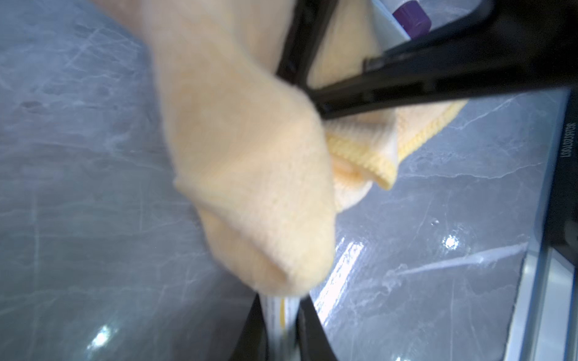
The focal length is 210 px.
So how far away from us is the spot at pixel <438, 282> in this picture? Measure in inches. The depth is 4.8 inches.
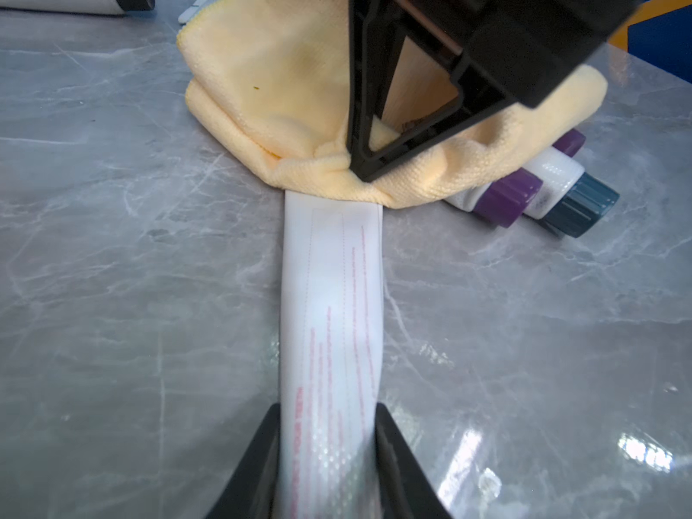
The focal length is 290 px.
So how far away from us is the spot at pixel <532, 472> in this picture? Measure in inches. The depth is 4.3 inches.
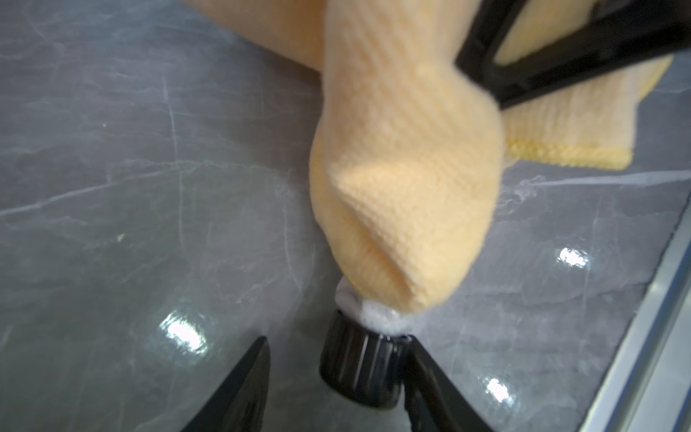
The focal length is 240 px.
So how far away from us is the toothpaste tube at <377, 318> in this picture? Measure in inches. The depth is 3.2 inches.
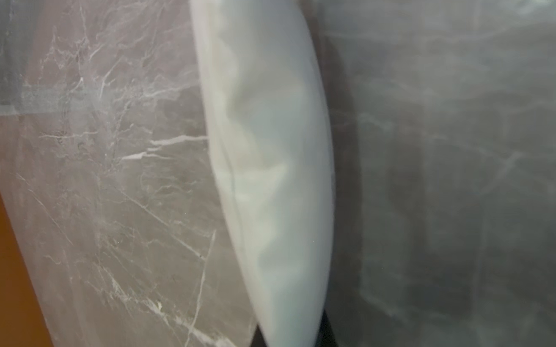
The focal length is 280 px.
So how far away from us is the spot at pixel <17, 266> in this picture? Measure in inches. The depth is 19.1 inches.
